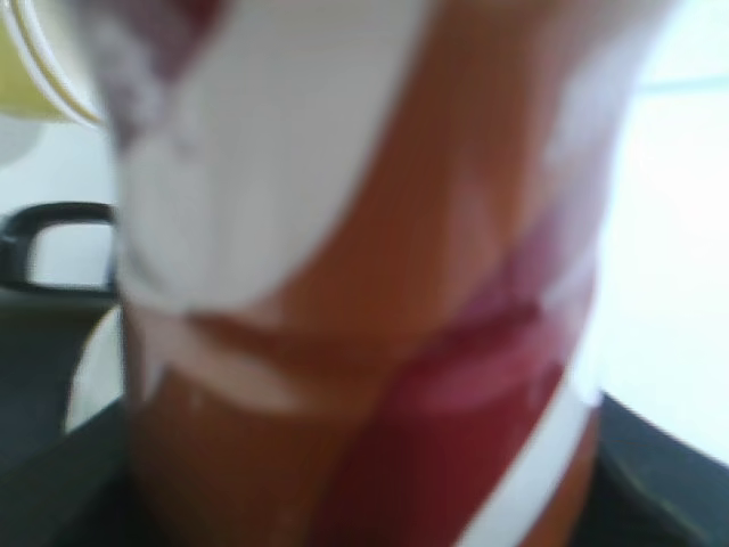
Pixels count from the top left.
Which one is farther, camera-wise: point (10,147) or point (2,358)?
point (10,147)
Which one is farther, camera-wise: point (706,480) or point (32,156)?
point (32,156)
Which one is farther, camera-wise: point (635,491) or point (29,329)?
point (29,329)
Between point (2,358) and point (635,491), how far is it in metres? Digits only.
0.137
what depth is point (25,133) at
[metres] Digits only.
0.227
